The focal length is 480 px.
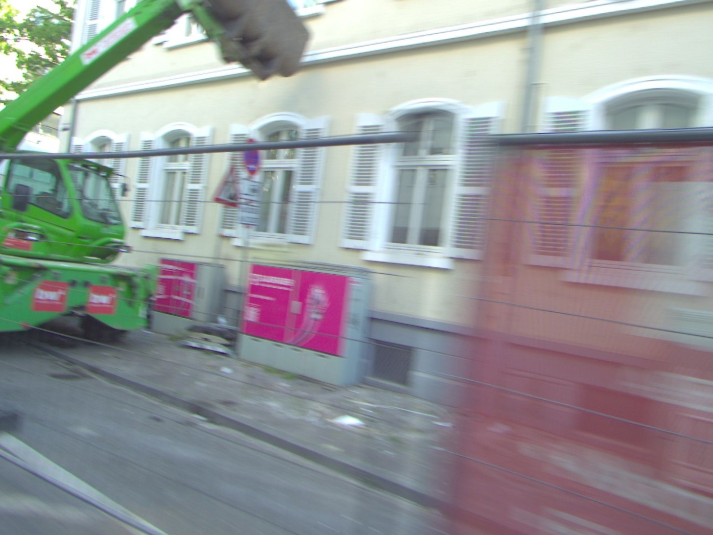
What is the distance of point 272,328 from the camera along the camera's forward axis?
7.32 m

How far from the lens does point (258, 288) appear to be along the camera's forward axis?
24.8ft

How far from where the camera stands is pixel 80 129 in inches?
485

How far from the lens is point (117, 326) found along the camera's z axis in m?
7.25

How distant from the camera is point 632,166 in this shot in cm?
121

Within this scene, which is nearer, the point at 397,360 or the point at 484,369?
the point at 484,369

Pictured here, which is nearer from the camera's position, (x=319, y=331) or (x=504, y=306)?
(x=504, y=306)

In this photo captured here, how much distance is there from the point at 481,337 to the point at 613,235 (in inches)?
196

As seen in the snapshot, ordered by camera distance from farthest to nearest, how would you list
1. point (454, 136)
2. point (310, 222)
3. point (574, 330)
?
point (310, 222) > point (454, 136) > point (574, 330)

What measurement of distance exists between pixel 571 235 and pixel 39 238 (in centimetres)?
754

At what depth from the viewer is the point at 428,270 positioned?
670 cm

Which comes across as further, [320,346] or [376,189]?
[376,189]

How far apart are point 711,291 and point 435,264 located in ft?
17.9

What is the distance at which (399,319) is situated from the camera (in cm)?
675

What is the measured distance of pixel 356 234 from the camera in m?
7.35

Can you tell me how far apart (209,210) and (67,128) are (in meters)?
6.06

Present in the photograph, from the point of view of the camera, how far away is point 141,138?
423 inches

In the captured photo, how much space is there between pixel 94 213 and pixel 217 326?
2693 mm

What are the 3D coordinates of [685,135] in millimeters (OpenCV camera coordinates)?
(852, -328, 1223)

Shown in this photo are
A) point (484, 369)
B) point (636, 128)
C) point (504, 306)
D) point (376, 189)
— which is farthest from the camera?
point (376, 189)

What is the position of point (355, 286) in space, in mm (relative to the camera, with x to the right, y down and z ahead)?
(-16, 258, 6648)

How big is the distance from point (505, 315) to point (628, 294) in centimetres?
36

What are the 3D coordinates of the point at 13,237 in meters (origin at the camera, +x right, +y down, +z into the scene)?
(-5.15, -0.43, 7.48)
